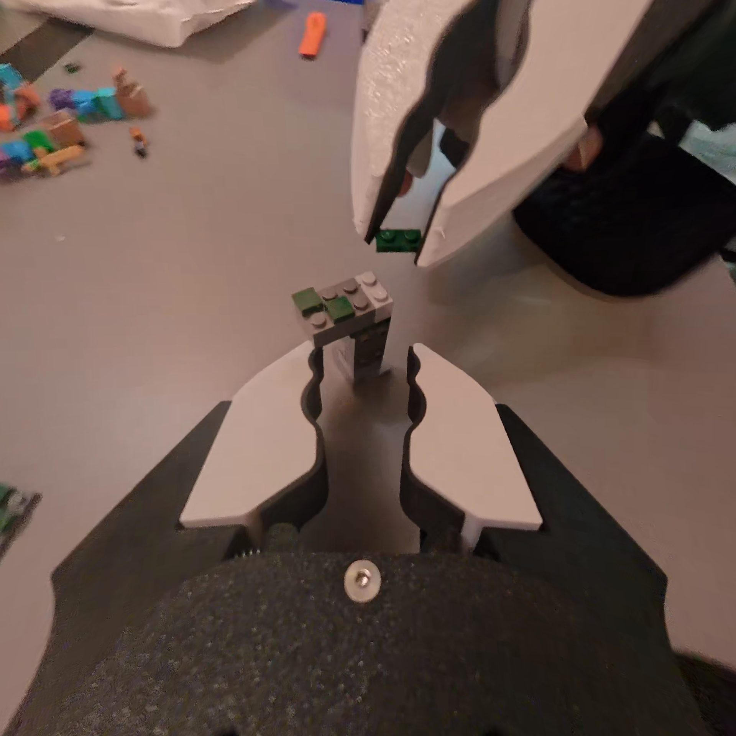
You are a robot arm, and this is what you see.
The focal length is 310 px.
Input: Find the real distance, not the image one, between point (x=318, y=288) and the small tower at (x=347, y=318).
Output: Just about 4 in.
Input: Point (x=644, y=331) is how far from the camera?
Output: I'd estimate 8 in.
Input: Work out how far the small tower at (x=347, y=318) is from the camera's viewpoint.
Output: Looks like 4 in.
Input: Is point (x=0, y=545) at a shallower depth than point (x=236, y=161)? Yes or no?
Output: yes
